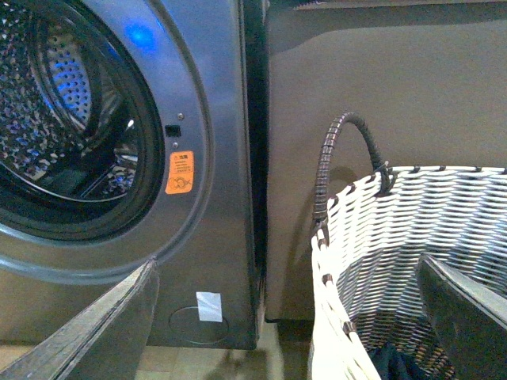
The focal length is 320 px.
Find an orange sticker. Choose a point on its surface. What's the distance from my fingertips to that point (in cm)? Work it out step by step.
Where the fingertips would meet: pixel (278, 264), depth ≈ 10.0 cm
Orange sticker: pixel (180, 173), depth ≈ 41.9 cm
Ahead = object depth - fingertip depth = 41.9 - 10.0 = 31.9 cm
Right of the fingertips ≈ -10.6 cm
Down from the fingertips ≈ -4.9 cm
Straight-line distance = sqrt(ahead^2 + right^2 + down^2) = sqrt(31.9^2 + (-10.6)^2 + (-4.9)^2) = 34.0 cm
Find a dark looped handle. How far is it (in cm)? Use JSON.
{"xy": [324, 173], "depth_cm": 27.0}
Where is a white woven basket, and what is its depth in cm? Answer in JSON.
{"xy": [412, 214], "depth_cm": 40.3}
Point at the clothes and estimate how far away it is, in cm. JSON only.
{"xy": [392, 366], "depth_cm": 47.7}
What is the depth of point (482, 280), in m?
0.450
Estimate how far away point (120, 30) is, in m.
0.331
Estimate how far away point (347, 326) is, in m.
0.185
